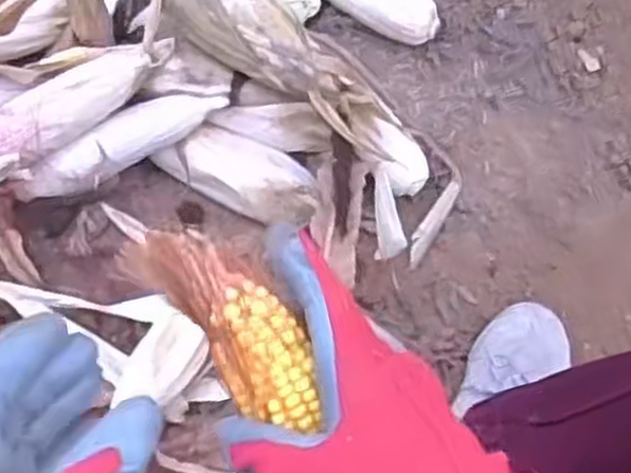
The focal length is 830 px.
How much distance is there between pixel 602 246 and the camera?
791 mm

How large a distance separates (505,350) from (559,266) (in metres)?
0.116

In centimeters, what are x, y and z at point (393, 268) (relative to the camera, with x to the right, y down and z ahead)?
(7.4, 2.9, 81.9)

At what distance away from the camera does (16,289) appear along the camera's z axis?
70.1cm

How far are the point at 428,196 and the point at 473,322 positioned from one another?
0.126 metres

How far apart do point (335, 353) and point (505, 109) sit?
1.731ft

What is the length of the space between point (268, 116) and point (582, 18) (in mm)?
325

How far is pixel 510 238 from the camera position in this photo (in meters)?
0.809

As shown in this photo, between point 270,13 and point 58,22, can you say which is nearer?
point 270,13

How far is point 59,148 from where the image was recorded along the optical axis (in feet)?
2.393

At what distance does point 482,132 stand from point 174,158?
30.3 cm

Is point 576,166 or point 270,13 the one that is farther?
point 576,166

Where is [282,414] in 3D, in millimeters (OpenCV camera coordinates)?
(-15, 77, 377)

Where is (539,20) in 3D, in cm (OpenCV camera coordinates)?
(22.3, -21.6, 82.1)

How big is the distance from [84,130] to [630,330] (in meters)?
0.526

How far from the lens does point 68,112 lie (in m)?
0.717

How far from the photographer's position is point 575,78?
0.819 metres

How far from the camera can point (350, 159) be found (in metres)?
0.756

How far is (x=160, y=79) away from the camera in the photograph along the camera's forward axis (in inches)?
29.83

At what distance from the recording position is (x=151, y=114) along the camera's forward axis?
758 millimetres
